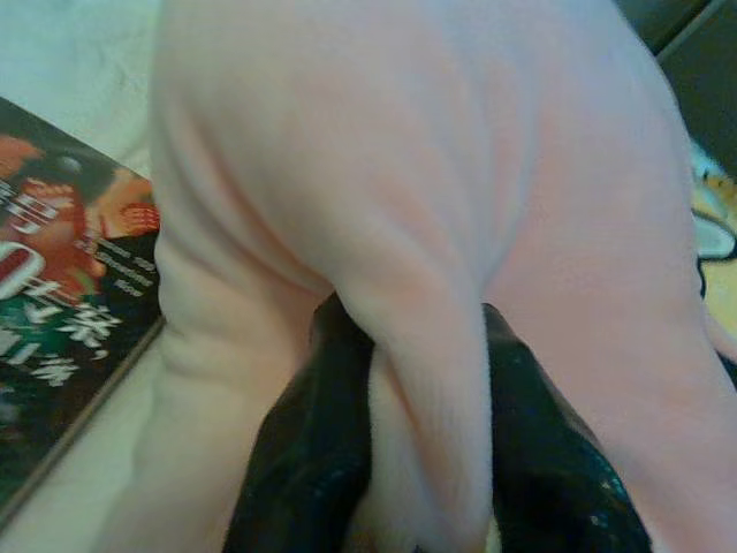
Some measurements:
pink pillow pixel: <380, 207>
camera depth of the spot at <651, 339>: 11.8 centimeters
